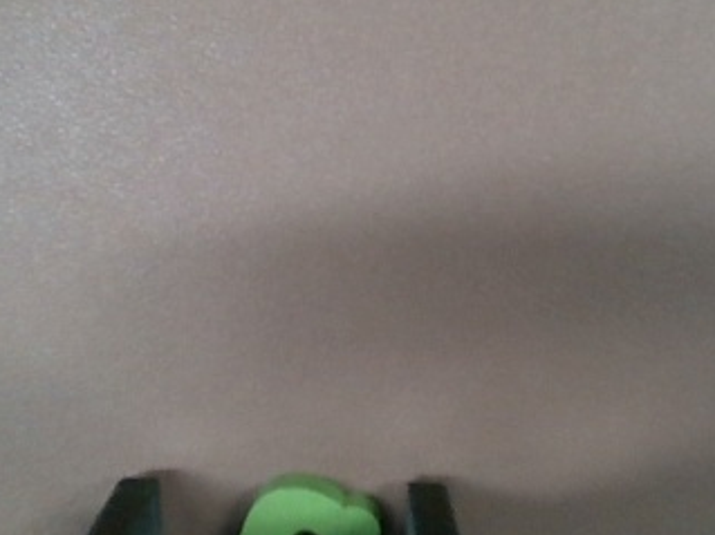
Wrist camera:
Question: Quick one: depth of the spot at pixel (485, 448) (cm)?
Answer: ~16.0 cm.

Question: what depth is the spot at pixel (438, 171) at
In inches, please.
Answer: ~6.1 in.

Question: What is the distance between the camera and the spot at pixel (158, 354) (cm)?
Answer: ~16.0 cm.

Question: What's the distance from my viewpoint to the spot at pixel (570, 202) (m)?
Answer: ~0.155 m.

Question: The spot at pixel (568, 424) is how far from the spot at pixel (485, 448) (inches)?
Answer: ~0.6 in.

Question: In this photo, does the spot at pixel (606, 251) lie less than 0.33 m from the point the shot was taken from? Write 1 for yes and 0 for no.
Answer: 1

